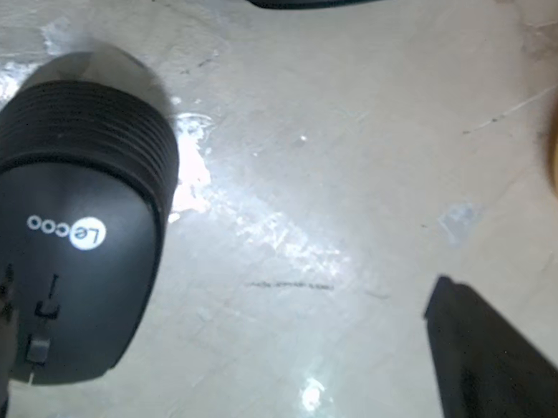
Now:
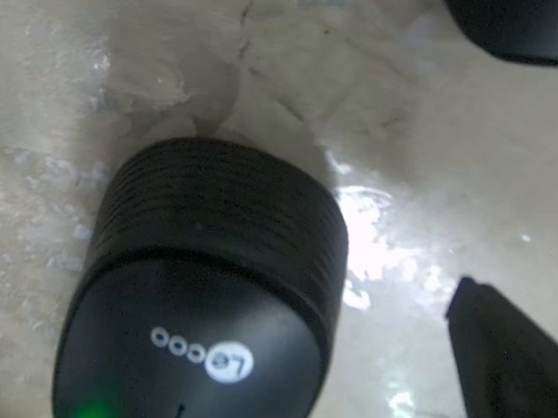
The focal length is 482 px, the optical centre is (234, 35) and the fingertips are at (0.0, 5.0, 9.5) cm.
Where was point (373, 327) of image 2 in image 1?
[208, 222]
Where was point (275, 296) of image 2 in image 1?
[119, 181]
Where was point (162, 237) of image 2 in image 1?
[32, 147]
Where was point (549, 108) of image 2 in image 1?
[305, 43]
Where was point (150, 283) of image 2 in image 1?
[25, 183]
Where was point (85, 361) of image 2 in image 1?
out of view
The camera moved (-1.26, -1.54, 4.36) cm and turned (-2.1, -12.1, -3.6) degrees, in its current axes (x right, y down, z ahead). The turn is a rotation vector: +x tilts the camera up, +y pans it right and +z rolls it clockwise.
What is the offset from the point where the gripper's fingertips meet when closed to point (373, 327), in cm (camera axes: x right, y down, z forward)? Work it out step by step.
In image 1: (208, 222)
Lens distortion: small
With the camera's turn undone = (208, 222) rotated by (2.1, 12.1, 3.6) degrees = (299, 205)
Parallax in y = 205 - 327 = -122 px
Pixels from centre = 205 - 35 = 170 px
Depth = (focal length * move down - pixels from centre * move ahead) / parallax = (482 * (-1.54) - 170 * 4.36) / (-122) = (-742.28 - 741.2) / (-122) = -1483.48 / (-122) = 12.2 cm
Right of the camera ~ 3.5 cm
Down from the camera ~ 7.0 cm
From the fingertips = (right, down, depth) - fingertips = (3.5, 7.0, 12.2) - (0.0, 5.0, 9.5) = (3.5, 2.0, 2.7) cm
Between the fingers? no
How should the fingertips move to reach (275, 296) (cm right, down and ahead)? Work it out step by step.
In image 1: (119, 181)
Lens distortion: small
With the camera's turn undone = (119, 181) rotated by (2.1, 12.1, 3.6) degrees = (215, 154)
Parallax in y = 154 - 296 = -142 px
Pixels from centre = 154 - 35 = 119 px
Depth = (focal length * move down - pixels from centre * move ahead) / parallax = (482 * (-1.54) - 119 * 4.36) / (-142) = (-742.28 - 518.84) / (-142) = -1261.12 / (-142) = 8.9 cm
Right of the camera ~ 0.8 cm
Down from the camera ~ 4.5 cm
From the fingertips = (right, down, depth) - fingertips = (0.8, 4.5, 8.9) - (0.0, 5.0, 9.5) = (0.8, -0.5, -0.6) cm
Between the fingers? yes
